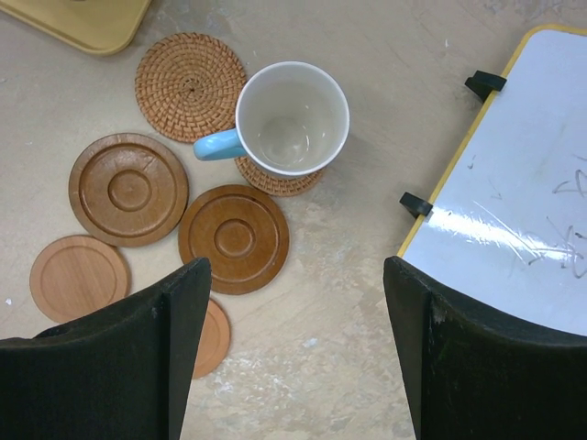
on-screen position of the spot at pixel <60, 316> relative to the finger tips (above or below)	below
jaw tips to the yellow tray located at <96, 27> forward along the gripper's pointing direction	280 millimetres
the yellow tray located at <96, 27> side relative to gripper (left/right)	left
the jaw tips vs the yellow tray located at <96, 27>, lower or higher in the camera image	lower
